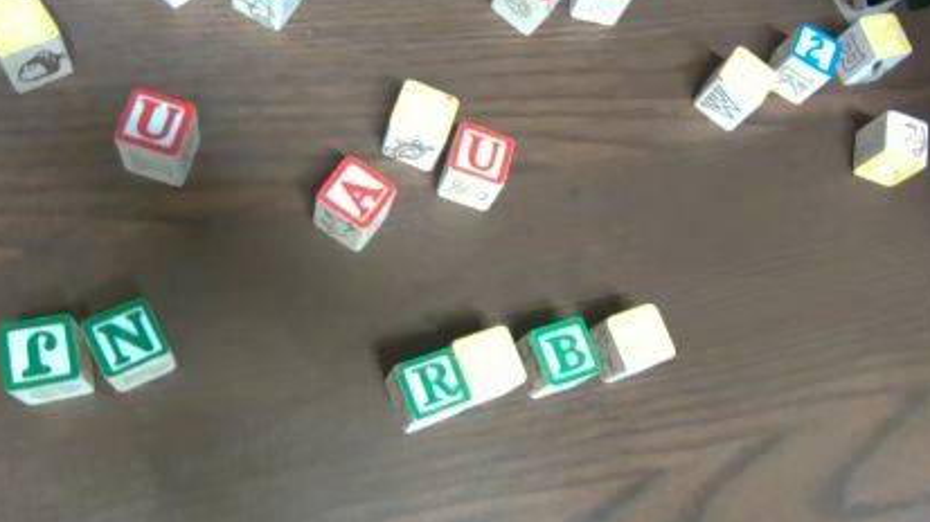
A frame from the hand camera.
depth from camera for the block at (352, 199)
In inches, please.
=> 14.0 in
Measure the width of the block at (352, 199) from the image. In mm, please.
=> 34 mm
